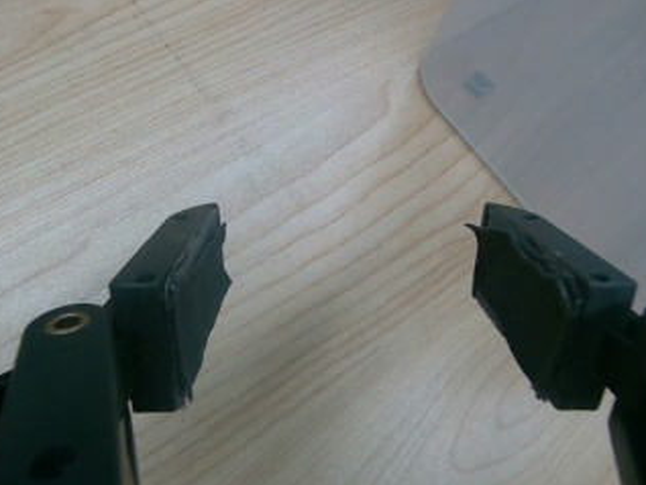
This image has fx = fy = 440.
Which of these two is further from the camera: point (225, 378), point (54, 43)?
point (54, 43)
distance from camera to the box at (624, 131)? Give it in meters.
0.150
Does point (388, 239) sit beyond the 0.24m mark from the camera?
nope
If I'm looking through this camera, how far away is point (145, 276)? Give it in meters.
0.076
